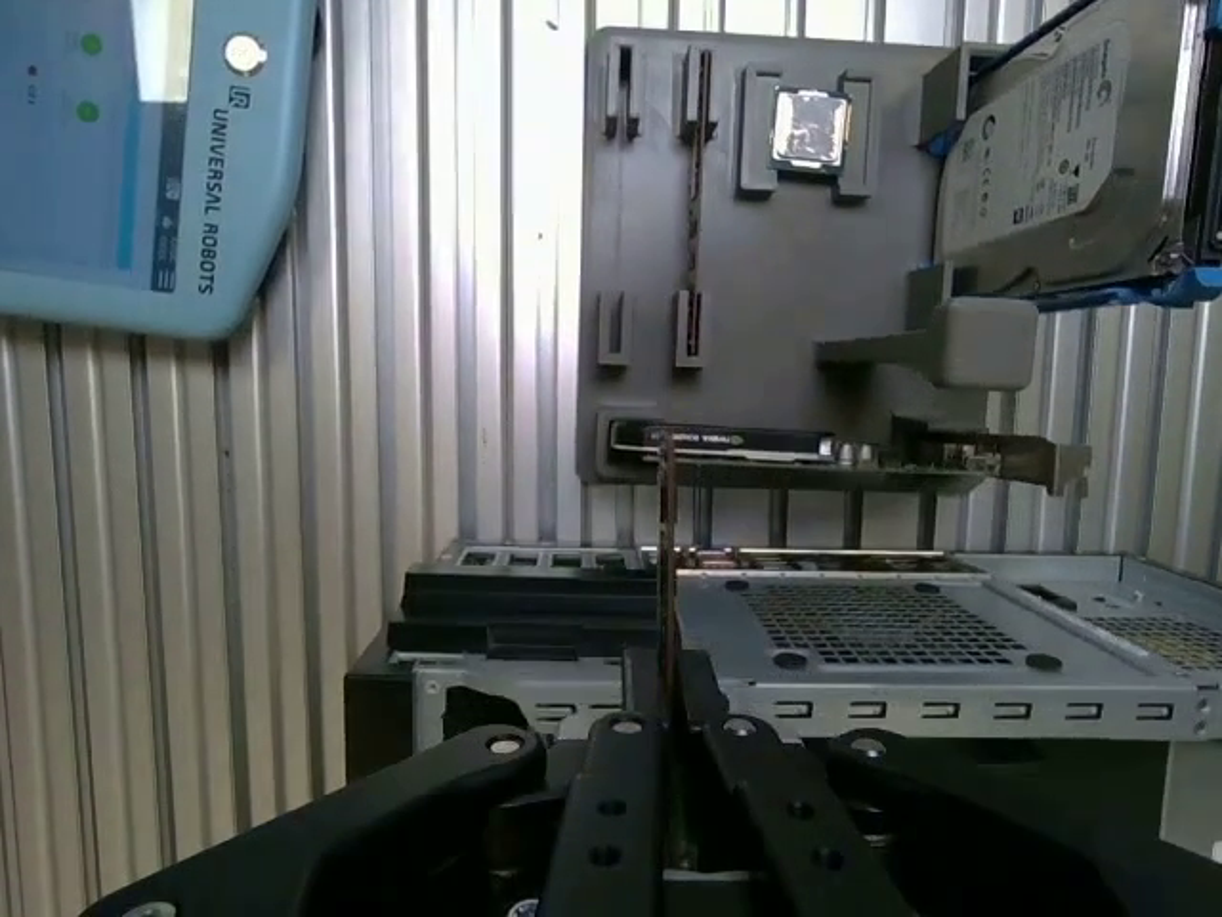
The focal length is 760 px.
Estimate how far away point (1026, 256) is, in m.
0.291
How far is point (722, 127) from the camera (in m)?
0.353
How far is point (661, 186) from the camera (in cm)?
35.8
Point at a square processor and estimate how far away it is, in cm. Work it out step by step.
Location: (808, 115)
Edges: (805, 173), (815, 90)
Size in pixels = sqrt((815 - 805)**2 + (173 - 90)**2) = 84 px
Physical size ~ 3.7 cm
Depth = focal length * physical size / size in pixels = 760 * 3.7 / 84 = 33.5 cm
